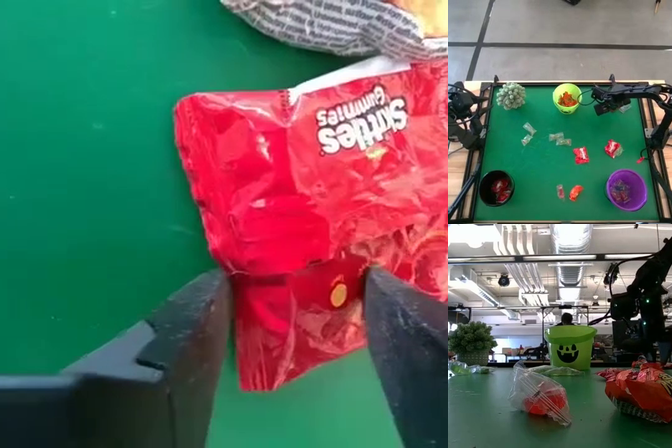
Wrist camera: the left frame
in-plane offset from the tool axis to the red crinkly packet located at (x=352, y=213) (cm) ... right 0.9, up 2.6
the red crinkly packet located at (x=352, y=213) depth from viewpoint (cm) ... 8.9
